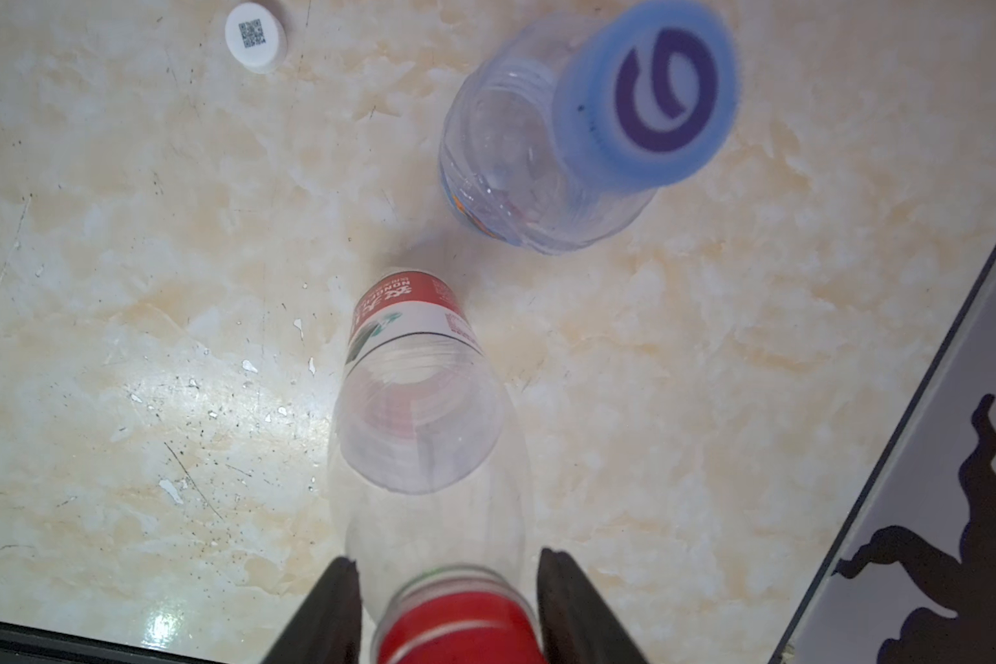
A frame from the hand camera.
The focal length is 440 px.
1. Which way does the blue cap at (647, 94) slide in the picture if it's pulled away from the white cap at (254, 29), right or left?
right
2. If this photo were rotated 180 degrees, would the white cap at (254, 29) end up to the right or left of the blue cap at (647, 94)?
right
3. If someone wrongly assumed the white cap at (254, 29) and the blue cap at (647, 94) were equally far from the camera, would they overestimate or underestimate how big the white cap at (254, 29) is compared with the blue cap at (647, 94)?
underestimate
